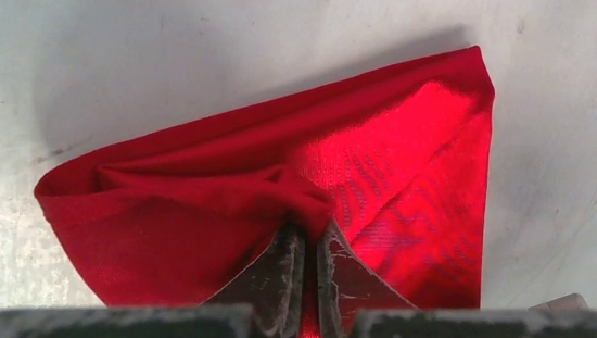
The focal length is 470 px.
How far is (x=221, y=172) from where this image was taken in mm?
150

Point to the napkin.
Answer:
(216, 202)

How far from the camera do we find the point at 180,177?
0.465ft

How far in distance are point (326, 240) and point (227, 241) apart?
0.146 feet

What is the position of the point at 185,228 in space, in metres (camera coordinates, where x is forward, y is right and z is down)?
(0.146, -0.035, 0.019)

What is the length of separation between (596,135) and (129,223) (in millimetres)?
246

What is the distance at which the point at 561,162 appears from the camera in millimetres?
249

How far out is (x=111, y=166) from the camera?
0.14 m

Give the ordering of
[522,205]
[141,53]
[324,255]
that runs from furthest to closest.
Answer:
[522,205]
[141,53]
[324,255]

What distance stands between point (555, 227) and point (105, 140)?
25.8cm

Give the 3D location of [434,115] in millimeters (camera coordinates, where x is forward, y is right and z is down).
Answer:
(179, 53, -21)

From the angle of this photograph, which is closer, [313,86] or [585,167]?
[313,86]

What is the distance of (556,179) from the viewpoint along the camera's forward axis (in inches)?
10.00

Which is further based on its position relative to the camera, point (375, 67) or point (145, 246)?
point (375, 67)

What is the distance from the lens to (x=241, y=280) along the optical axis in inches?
3.59

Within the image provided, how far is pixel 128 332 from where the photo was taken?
3.4cm

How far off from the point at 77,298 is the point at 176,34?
0.303 ft

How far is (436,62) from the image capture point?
0.561 ft
